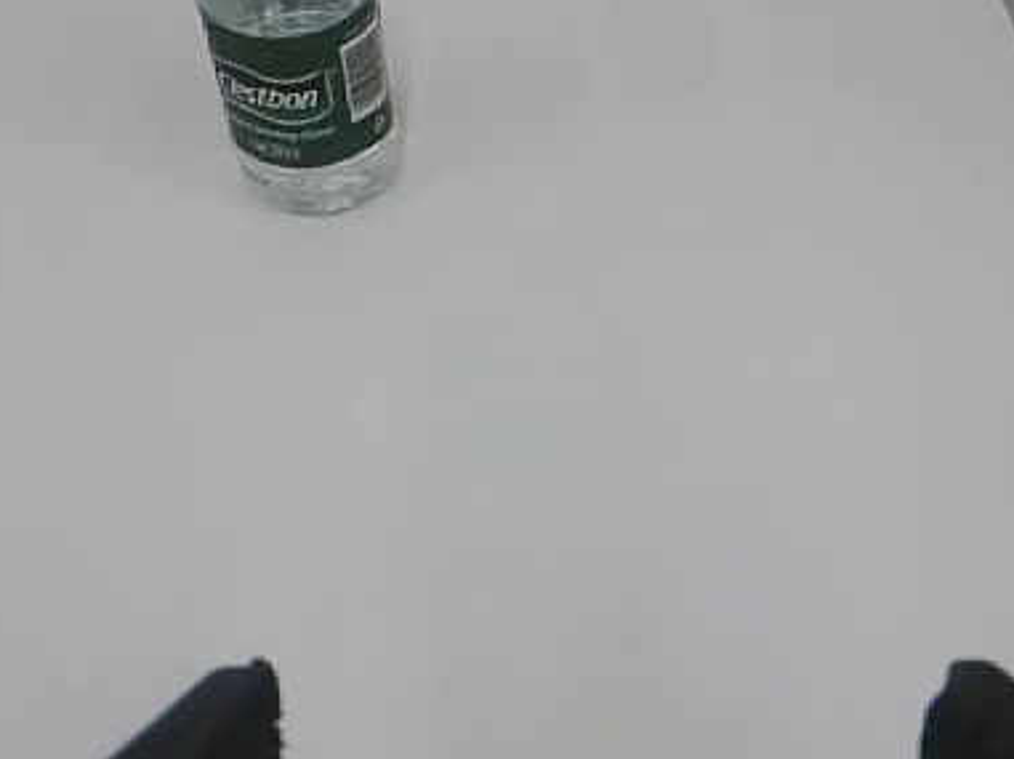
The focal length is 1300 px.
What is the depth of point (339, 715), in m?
0.345
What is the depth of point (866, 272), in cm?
44.4
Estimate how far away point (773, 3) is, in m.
0.533
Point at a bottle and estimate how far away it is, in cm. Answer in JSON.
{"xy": [291, 46], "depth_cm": 39.6}
